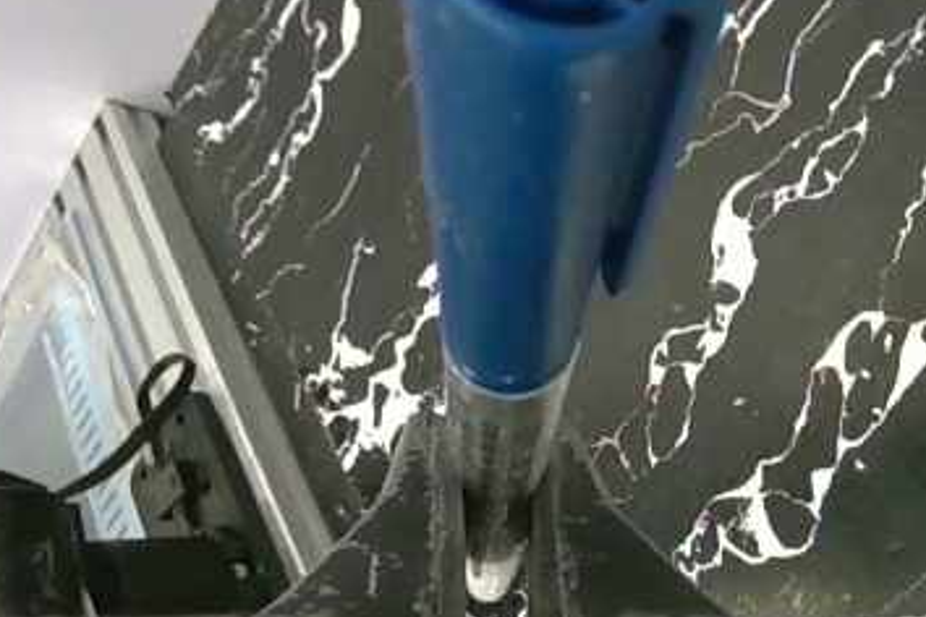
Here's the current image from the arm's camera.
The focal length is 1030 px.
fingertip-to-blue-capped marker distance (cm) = 11
